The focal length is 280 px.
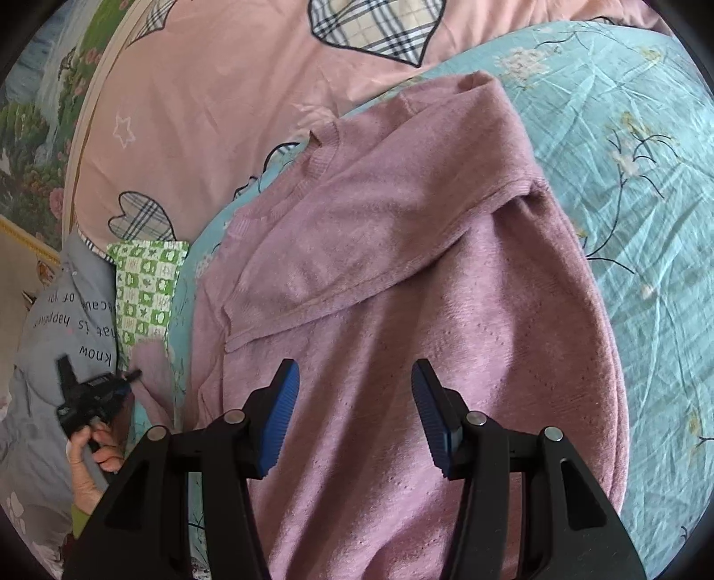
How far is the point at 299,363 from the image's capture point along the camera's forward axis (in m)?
0.249

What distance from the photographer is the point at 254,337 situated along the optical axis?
29.5 centimetres

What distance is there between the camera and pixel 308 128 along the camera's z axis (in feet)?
1.132

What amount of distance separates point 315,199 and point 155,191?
1.131ft

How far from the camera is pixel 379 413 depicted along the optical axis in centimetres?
18.1

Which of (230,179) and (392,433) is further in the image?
(230,179)

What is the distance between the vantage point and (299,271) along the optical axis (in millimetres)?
271

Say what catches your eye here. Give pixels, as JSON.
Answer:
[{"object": "teal floral sheet", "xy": [646, 222]}]

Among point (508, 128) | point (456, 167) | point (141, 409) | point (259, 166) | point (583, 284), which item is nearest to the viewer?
point (583, 284)

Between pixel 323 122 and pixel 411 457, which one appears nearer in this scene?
pixel 411 457

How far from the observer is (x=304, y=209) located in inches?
10.94

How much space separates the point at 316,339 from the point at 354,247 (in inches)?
3.58

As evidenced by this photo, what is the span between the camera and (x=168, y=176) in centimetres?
35.3

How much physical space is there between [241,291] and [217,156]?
22.4 centimetres

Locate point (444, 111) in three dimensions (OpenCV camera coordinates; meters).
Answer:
(0.083, -0.171, 0.203)

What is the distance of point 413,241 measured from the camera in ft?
0.712

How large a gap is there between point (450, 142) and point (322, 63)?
0.211 metres

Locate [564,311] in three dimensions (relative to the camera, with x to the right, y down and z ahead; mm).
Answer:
(129, 10, 132)
